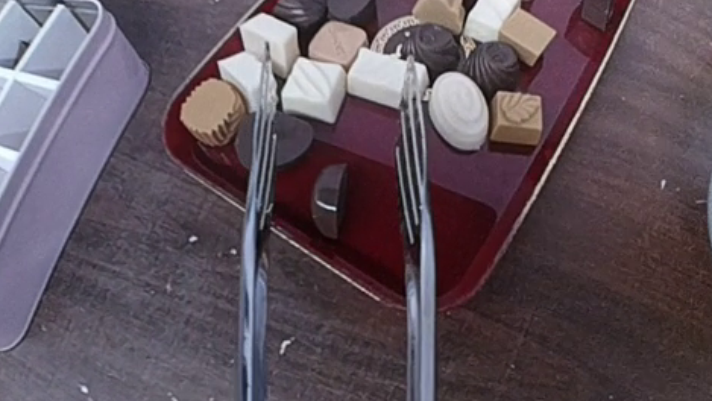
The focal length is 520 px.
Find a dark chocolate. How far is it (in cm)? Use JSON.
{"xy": [334, 178], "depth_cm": 21.6}
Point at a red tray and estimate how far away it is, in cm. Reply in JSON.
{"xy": [482, 190], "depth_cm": 22.3}
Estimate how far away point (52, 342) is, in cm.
23.2
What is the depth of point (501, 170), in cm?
22.5
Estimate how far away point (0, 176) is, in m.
0.231
